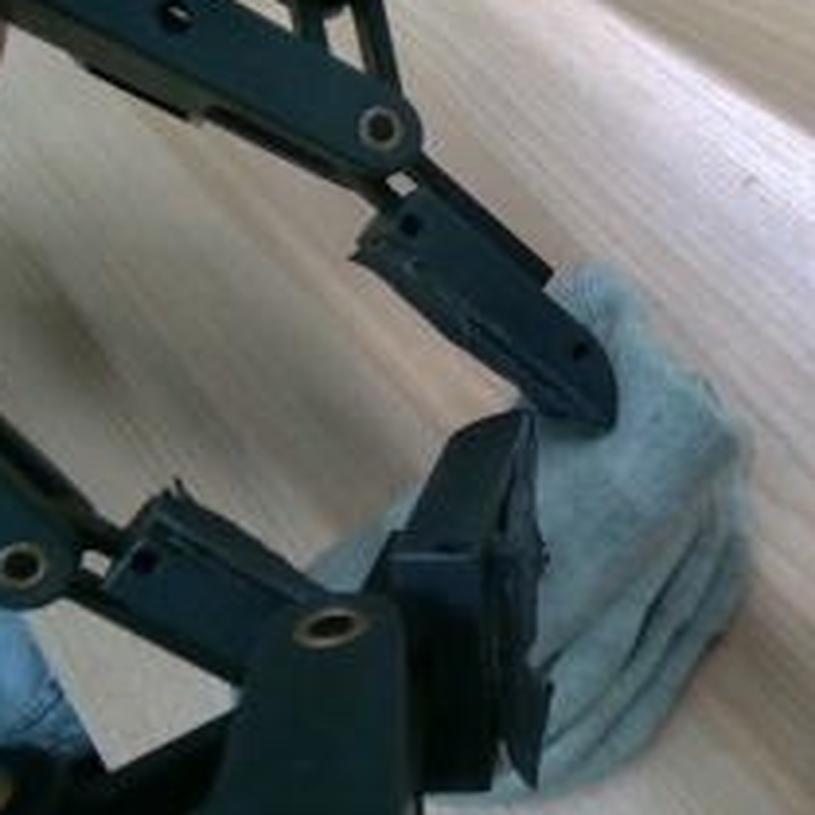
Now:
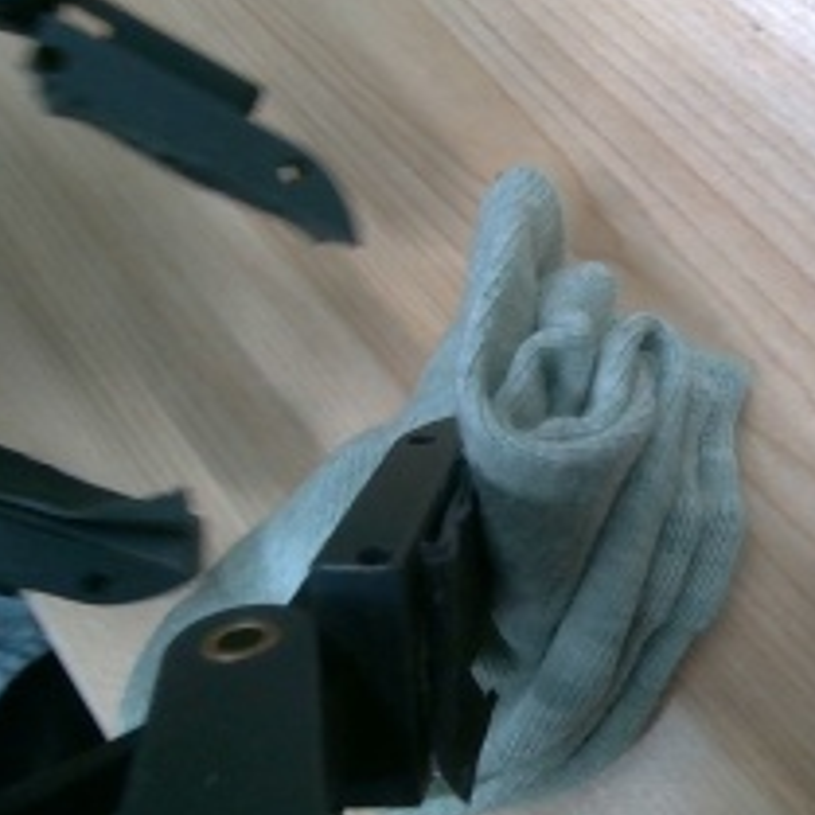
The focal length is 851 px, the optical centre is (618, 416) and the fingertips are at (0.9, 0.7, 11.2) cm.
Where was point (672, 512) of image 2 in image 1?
[705, 525]
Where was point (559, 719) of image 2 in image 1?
[594, 701]
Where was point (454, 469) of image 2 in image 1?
[514, 461]
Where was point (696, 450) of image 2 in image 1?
[723, 484]
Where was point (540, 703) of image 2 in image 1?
[577, 680]
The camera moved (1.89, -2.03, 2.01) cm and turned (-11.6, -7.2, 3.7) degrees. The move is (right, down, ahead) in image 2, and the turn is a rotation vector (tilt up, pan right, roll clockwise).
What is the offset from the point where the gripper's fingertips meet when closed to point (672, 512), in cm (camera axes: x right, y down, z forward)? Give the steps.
Match in image 1: (705, 525)
Lens distortion: small
With the camera's turn undone = (705, 525) rotated by (11.6, 7.2, -3.7) degrees = (816, 343)
Parallax in y = 343 − 512 = -169 px
Pixels from centre = 343 − 416 = -73 px
Depth = (focal length × move down − pixels from centre × move ahead) ÷ parallax = (851 × (-2.03) − (-73) × 2.01) ÷ (-169) = (-1727.53 − (-146.73)) ÷ (-169) = -1580.8 ÷ (-169) = 9.4 cm
Right of the camera = (x − centre x) × depth ÷ focal length = (672 − 618) × 9.4 ÷ 851 = 0.6 cm
Down from the camera = (y − centre y) × depth ÷ focal length = (512 − 416) × 9.4 ÷ 851 = 1.1 cm
From the fingertips = (right, down, depth) − fingertips = (0.6, 1.1, 9.4) − (0.9, 0.7, 11.2) = (-0.3, 0.4, -1.8) cm
Between the fingers? yes
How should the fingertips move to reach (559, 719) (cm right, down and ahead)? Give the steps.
Match in image 1: (594, 701)
Lens distortion: small
With the camera's turn undone = (594, 701) rotated by (11.6, 7.2, -3.7) degrees = (712, 518)
Parallax in y = 518 − 719 = -201 px
Pixels from centre = 518 − 416 = 102 px
Depth = (focal length × move down − pixels from centre × move ahead) ÷ parallax = (851 × (-2.03) − 102 × 2.01) ÷ (-201) = (-1727.53 − 205.02) ÷ (-201) = -1932.55 ÷ (-201) = 9.6 cm
Right of the camera = (x − centre x) × depth ÷ focal length = (559 − 618) × 9.6 ÷ 851 = -0.7 cm
Down from the camera = (y − centre y) × depth ÷ focal length = (719 − 416) × 9.6 ÷ 851 = 3.4 cm
From the fingertips = (right, down, depth) − fingertips = (-0.7, 3.4, 9.6) − (0.9, 0.7, 11.2) = (-1.6, 2.7, -1.6) cm
Between the fingers? no
